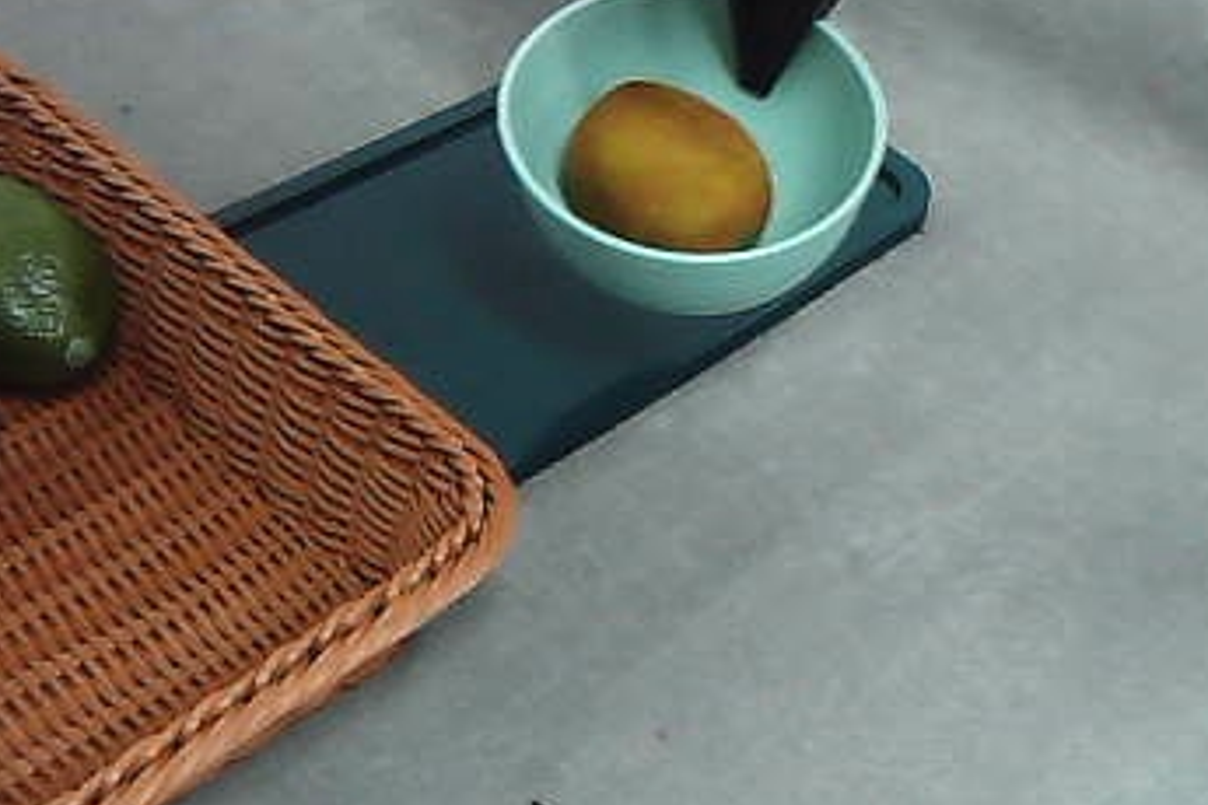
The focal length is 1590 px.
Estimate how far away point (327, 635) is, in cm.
40.7
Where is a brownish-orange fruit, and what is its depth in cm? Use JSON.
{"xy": [667, 166], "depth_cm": 54.8}
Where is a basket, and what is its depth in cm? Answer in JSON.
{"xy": [8, 467], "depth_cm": 49.0}
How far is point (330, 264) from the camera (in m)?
0.575
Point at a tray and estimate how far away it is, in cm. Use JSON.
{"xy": [446, 292], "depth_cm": 57.4}
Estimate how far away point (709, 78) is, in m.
0.584
